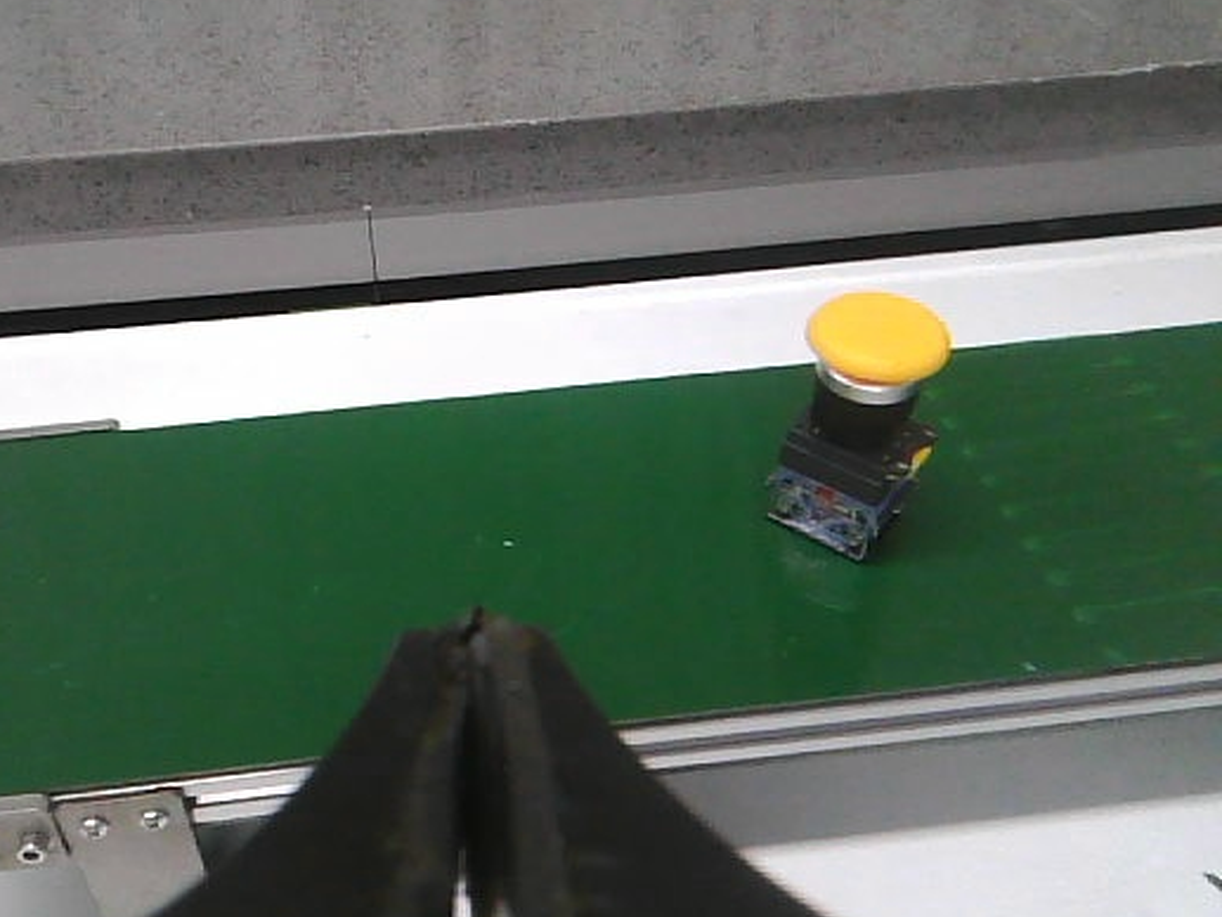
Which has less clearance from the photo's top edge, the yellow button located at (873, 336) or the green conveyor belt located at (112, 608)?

the yellow button

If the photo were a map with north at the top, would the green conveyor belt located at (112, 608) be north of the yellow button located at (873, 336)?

no

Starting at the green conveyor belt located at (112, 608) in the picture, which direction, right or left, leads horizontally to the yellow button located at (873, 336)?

right

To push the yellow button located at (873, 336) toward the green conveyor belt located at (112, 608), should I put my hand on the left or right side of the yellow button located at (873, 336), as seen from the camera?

right

